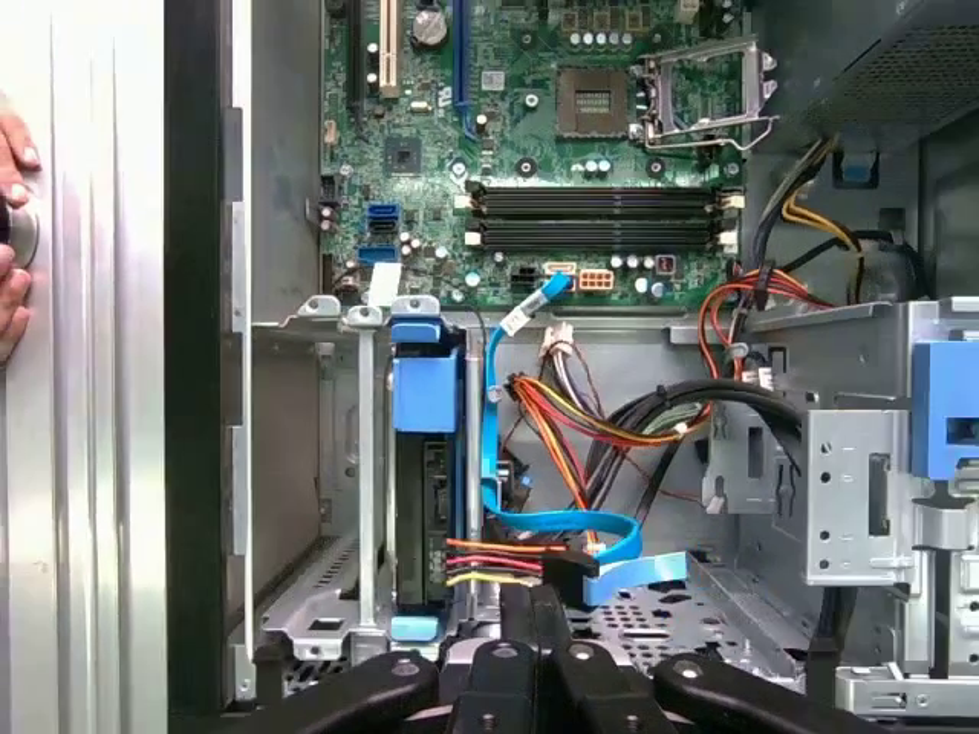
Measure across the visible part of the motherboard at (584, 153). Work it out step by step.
Actual size ≈ 24.1 cm
Opposite edges: (324, 152), (743, 155)
Size in pixels = √((743 - 324)² + (155 - 152)²) = 419 px
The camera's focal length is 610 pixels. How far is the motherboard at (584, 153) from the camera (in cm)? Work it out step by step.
Distance = focal length · actual size / size in pixels = 610 · 24.1 / 419 = 35.1 cm
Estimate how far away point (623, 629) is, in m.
0.27
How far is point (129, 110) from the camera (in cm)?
37.3
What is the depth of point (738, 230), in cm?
34.6
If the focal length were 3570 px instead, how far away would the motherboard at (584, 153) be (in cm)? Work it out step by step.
Distance = focal length · actual size / size in pixels = 3570 · 24.1 / 419 = 205.3 cm
